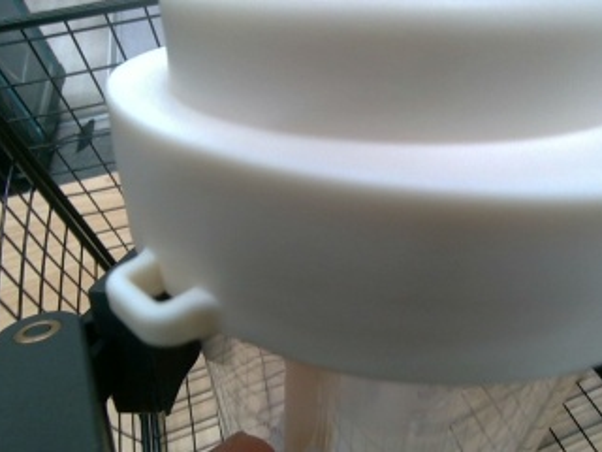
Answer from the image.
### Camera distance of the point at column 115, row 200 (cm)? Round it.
31 centimeters

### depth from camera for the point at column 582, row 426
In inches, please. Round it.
7 inches

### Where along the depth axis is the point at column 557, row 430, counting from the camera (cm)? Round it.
18 centimeters

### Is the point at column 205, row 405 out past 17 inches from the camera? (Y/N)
N

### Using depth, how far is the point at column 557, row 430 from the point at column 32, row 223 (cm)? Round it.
35 centimeters

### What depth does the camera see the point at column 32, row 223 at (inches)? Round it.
12 inches

